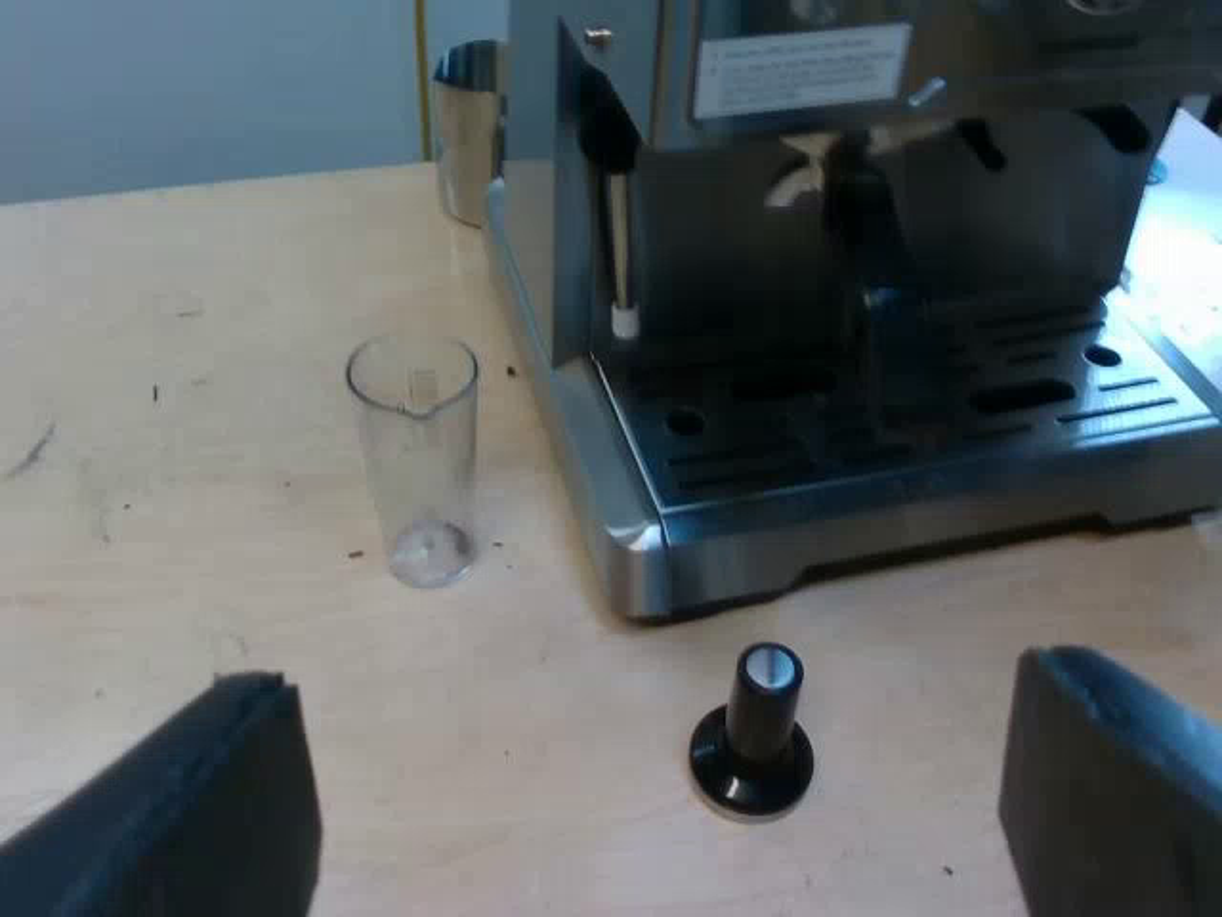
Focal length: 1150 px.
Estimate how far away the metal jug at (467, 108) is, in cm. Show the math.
Real span: about 10.6 cm
Endpoints: (467, 42), (467, 224)
Span in pixels = 224 - 42 = 182 px
Depth = focal length * real span / span in pixels = 1150 * 10.6 / 182 = 67.0 cm
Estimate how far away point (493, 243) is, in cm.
65.2
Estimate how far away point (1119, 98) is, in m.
0.408
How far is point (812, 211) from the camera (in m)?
0.534
